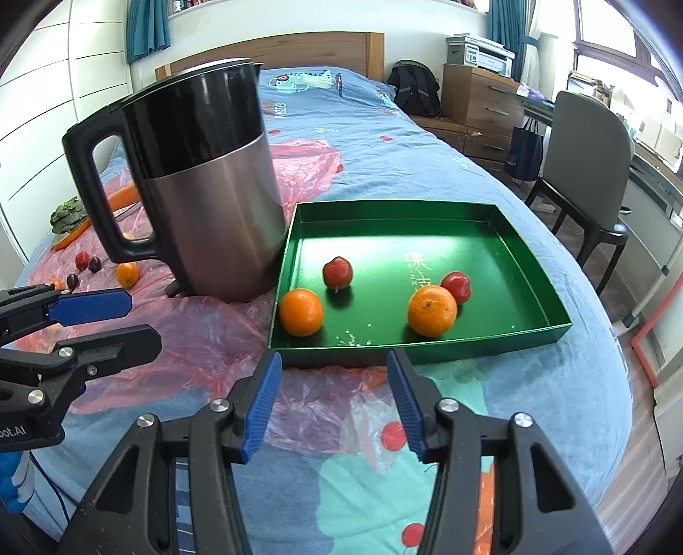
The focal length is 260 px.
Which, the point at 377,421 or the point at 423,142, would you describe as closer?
the point at 377,421

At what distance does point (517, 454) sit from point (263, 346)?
8.33 inches

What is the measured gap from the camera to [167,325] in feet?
0.763

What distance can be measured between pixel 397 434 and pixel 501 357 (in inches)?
4.87

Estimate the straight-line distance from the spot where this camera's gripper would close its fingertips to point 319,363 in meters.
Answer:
0.081

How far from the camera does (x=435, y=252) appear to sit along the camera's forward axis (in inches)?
11.93

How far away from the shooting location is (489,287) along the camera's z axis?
26.1 centimetres

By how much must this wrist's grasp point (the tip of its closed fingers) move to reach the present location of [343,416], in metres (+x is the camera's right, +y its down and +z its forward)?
(0.006, 0.059, 0.048)

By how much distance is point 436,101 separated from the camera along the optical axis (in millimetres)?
1293

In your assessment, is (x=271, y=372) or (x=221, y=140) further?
(x=221, y=140)

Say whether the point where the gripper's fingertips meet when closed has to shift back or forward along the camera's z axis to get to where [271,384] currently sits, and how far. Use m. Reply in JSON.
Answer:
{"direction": "back", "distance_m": 0.030}

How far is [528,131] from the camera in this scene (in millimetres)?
1012

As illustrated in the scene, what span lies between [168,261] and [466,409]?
0.280m

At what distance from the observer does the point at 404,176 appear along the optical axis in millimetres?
457

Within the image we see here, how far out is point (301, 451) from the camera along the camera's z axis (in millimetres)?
160

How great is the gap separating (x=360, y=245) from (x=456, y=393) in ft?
0.668

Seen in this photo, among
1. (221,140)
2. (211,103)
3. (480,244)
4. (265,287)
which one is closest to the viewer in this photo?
(211,103)

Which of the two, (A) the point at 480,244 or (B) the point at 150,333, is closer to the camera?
(B) the point at 150,333

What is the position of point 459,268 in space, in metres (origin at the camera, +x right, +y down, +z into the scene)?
(0.148, -0.022, 0.284)

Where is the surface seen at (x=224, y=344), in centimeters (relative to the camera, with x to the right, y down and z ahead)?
(-10.1, 5.4, 22.5)

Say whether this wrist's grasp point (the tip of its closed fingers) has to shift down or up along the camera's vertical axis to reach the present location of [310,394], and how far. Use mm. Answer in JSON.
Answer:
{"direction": "down", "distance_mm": 47}

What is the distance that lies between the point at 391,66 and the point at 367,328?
5.997 feet

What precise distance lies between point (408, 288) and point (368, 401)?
0.428 feet

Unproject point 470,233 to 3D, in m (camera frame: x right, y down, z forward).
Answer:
(0.191, -0.075, 0.328)

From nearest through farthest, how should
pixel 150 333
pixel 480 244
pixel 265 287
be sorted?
pixel 150 333
pixel 265 287
pixel 480 244

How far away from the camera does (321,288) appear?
27.5 centimetres

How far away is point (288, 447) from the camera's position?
0.162 m
